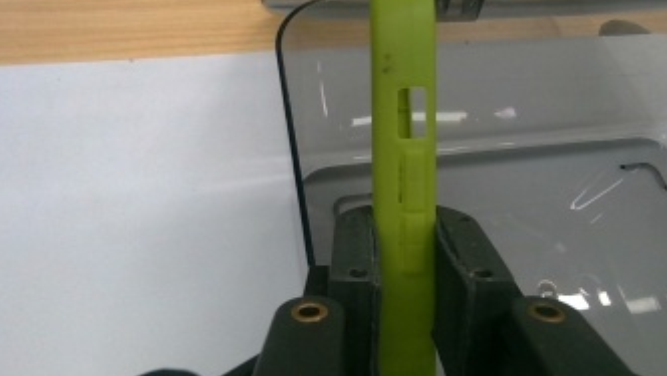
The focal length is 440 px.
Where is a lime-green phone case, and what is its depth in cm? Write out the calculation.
Pixel: (406, 179)
Endpoints: (374, 219), (435, 218)
Size in pixels = √((435 - 374)² + (219 - 218)²) = 61 px
Real size ≈ 1.3 cm
Depth = focal length · real size / size in pixels = 440 · 1.3 / 61 = 9.4 cm
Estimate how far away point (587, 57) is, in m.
0.279
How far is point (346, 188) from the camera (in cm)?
22.2
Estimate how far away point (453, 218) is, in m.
0.103
